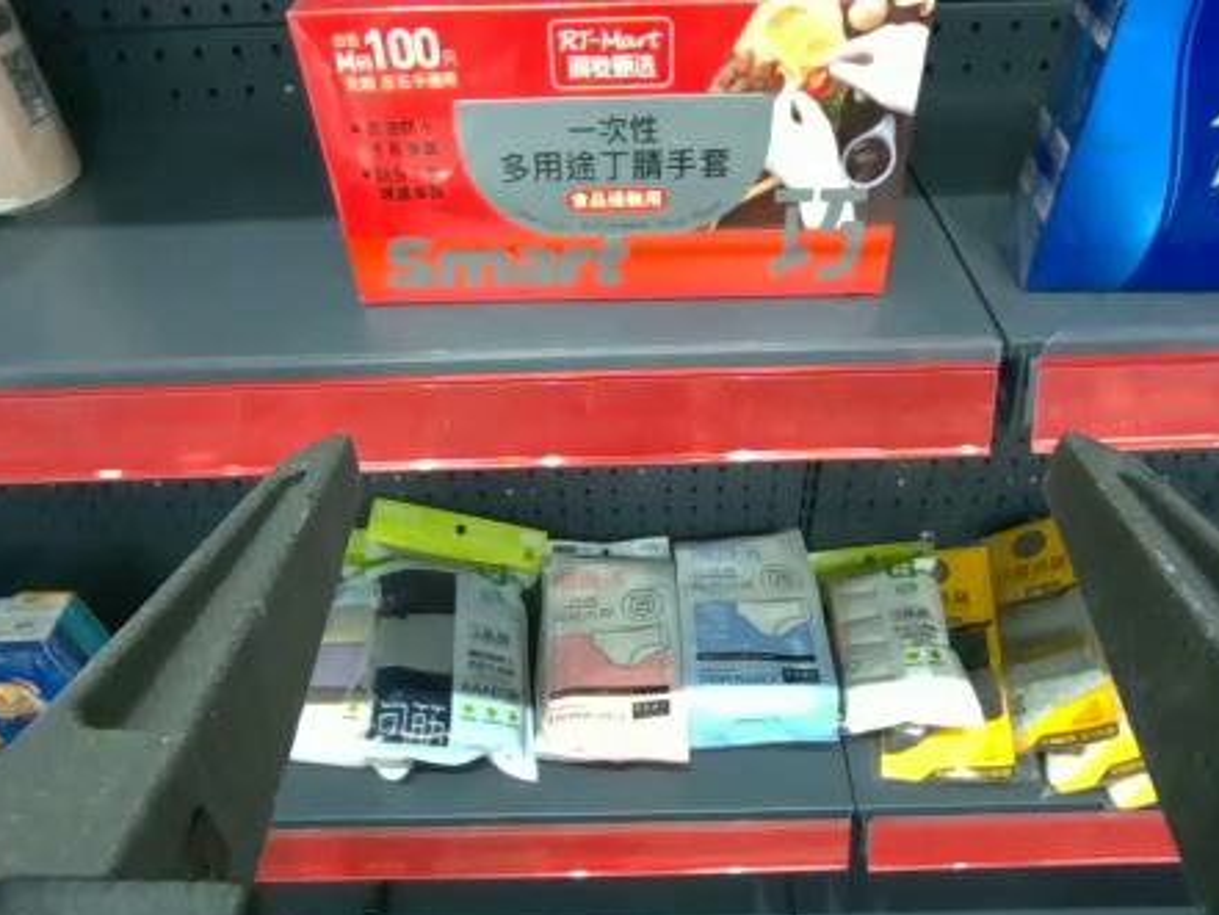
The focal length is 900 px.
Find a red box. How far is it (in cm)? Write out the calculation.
Pixel: (603, 150)
Edge pixels: (324, 150), (905, 150)
Size in the image = 905 - 324 = 581 px
Actual size: about 23.7 cm
Distance = focal length * actual size / size in the image = 900 * 23.7 / 581 = 36.7 cm
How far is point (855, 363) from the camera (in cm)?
38.2
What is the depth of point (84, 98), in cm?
56.6
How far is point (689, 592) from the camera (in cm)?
78.4
